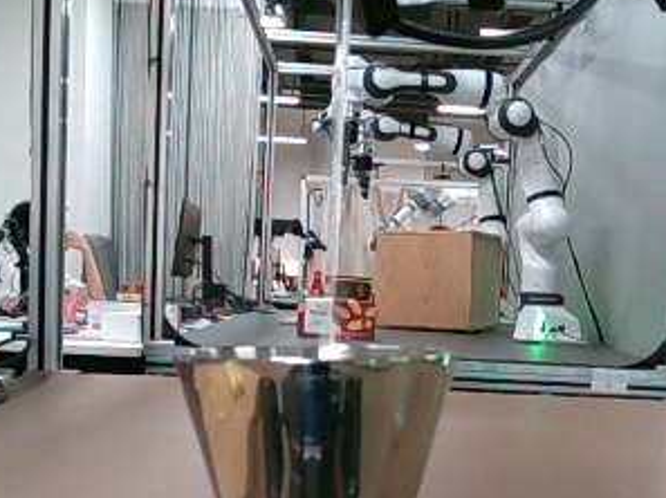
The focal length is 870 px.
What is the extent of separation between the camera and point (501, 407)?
45.88 inches

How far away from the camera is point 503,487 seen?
2.233 ft

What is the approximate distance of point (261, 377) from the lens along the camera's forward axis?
0.115 meters

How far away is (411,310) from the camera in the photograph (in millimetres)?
2873

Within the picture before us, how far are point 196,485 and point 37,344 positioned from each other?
2.342 feet

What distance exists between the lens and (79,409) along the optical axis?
39.35 inches

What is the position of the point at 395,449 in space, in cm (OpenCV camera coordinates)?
(0.9, 2.8, 11.8)

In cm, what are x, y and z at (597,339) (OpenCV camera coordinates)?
(77.2, 26.4, 249.1)

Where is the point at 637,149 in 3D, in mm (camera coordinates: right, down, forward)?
(807, -261, 2317)

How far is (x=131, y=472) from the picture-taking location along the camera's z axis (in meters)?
0.688

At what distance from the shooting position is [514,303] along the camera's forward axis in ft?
9.293

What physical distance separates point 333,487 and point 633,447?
2.791ft

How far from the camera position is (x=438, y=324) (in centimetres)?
279.9

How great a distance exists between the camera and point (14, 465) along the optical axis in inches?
27.21
